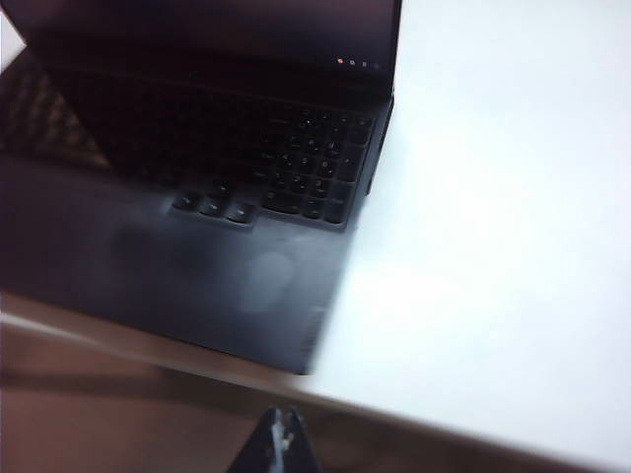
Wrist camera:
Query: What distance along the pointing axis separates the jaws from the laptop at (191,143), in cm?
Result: The laptop at (191,143) is 27.4 centimeters ahead.
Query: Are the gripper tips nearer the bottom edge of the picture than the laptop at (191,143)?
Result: Yes.
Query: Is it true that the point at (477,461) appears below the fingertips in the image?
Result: Yes.
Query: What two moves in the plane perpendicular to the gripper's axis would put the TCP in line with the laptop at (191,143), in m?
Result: Go 0.098 meters to the left and 0.041 meters down.
